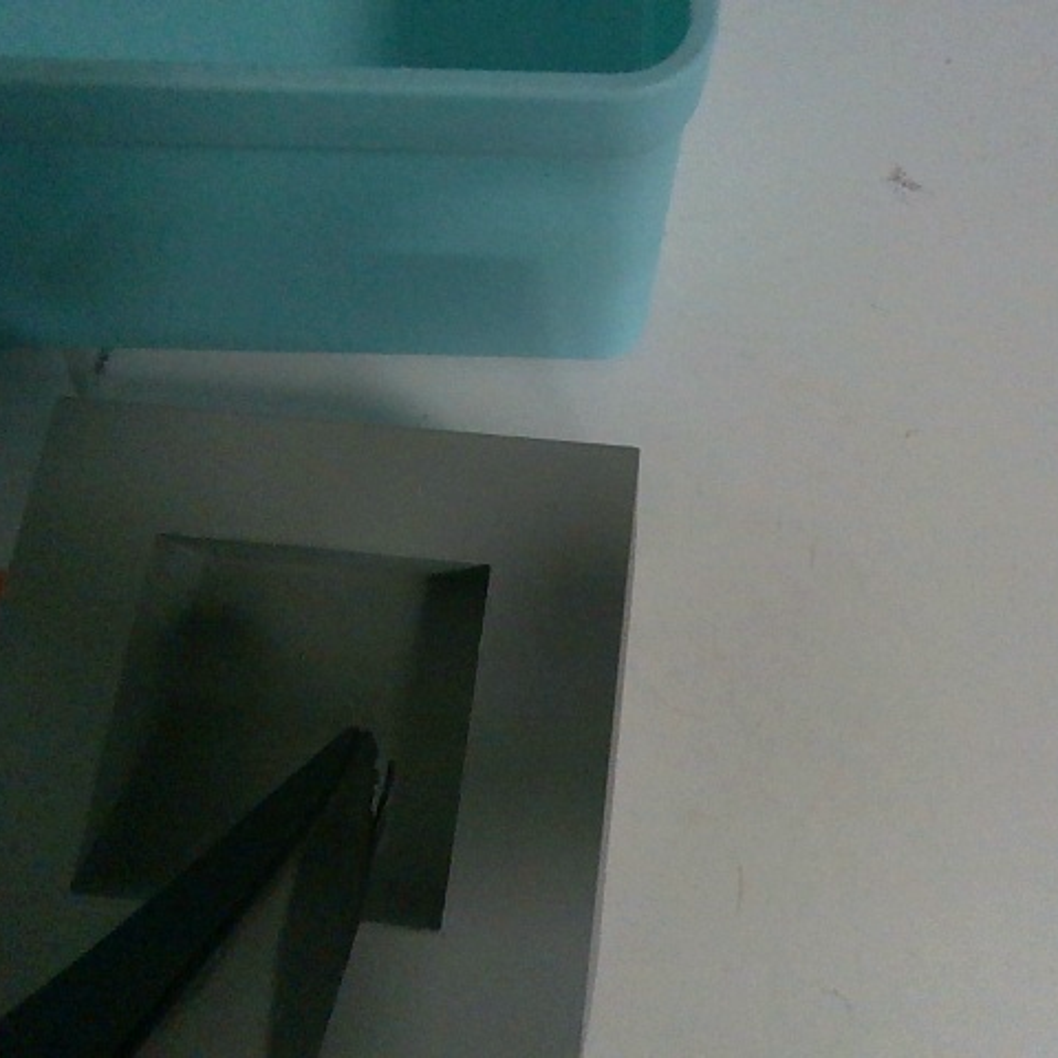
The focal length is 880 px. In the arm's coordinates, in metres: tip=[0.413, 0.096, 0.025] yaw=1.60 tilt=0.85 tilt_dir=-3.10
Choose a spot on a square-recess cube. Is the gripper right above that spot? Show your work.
Square-recess cube: pixel (547, 662)
Going straight down, the gripper lands at: (658, 788)
Error right in the image ~ -0.019 m
Error up in the image ~ 0.013 m
Image right, in the arm's axes = (cos(yaw), sin(yaw)) = (cos(1.60), sin(1.60)) = (-0.029, 1.000)
Image up, in the arm's axes = (-sin(yaw), cos(yaw)) = (-1.000, -0.029)
Move = error right * image right + error up * image up = -0.019 * (-0.029, 1.000) + 0.013 * (-1.000, -0.029) = (-0.012, -0.019) m
Target = tip + move = (0.413, 0.096) + (-0.012, -0.019) = (0.401, 0.077) m
Length of the move = sqrt((-0.012)**2 + (-0.019)**2) = 0.022 m
Lined up (within 0.02 m)? 0.022 >= 0.02, so no
